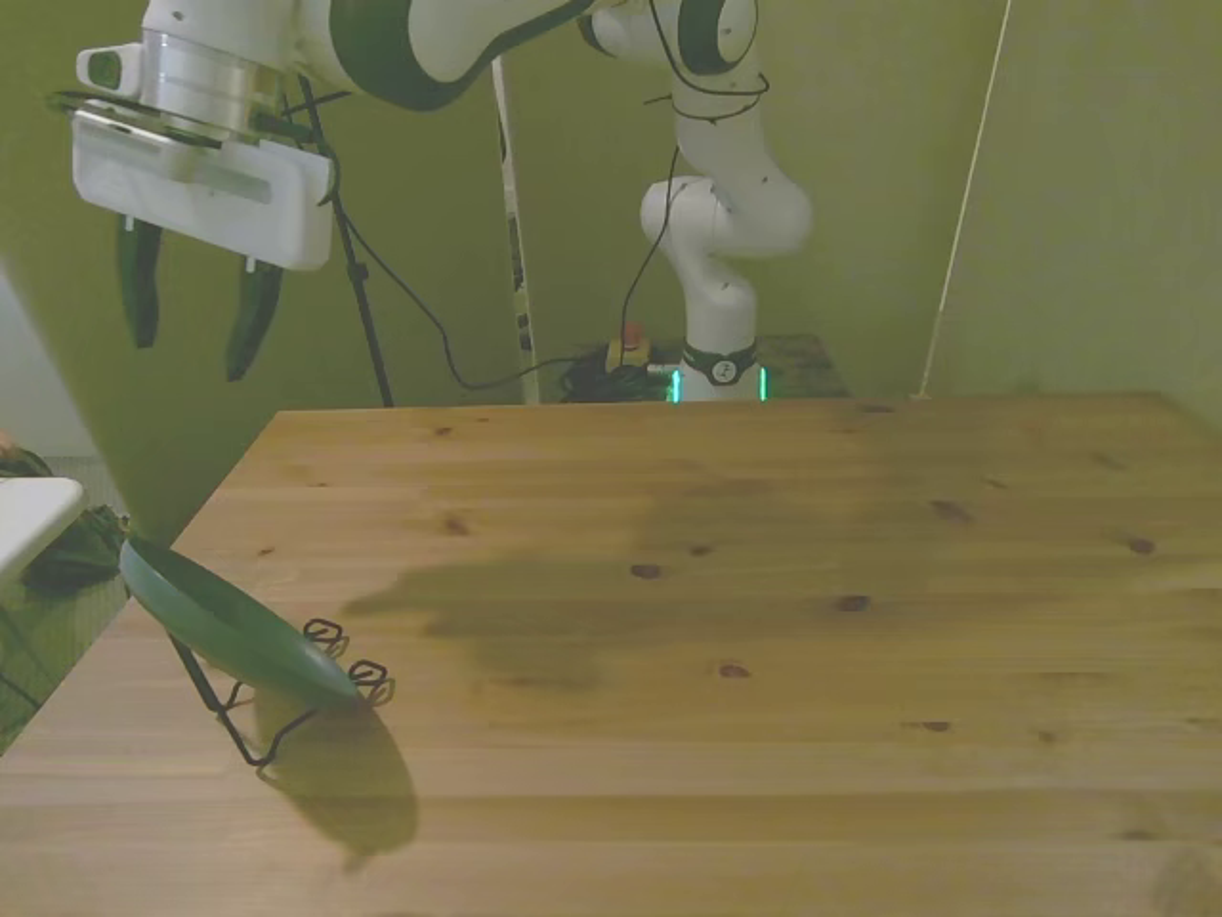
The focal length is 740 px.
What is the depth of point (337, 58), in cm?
51.4
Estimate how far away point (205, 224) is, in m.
0.524
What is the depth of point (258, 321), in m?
0.561
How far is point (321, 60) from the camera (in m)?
0.530
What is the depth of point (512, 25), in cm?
54.9
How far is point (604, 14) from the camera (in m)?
0.807
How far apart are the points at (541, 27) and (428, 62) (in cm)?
13.1
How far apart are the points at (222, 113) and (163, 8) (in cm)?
6.5
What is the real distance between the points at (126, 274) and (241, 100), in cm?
17.0
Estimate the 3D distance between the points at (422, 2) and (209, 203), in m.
0.202
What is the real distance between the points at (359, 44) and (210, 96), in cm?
10.3
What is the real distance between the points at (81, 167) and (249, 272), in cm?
14.8
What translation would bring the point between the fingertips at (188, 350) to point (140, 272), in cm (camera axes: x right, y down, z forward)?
-2.6, -5.7, -1.8
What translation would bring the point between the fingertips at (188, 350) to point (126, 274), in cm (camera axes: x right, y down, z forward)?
-3.7, -5.5, -1.6
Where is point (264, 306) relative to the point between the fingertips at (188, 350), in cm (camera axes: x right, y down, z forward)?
6.9, -3.0, -2.0
